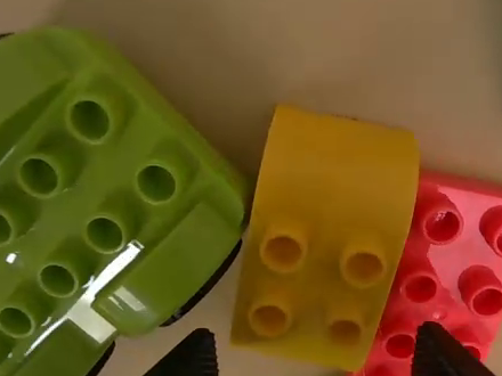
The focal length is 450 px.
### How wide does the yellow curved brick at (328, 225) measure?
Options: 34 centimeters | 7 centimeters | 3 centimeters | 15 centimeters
3 centimeters

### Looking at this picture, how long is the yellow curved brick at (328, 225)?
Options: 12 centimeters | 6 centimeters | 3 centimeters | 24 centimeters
6 centimeters

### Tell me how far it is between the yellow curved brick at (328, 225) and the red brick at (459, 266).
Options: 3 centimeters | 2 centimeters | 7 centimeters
3 centimeters

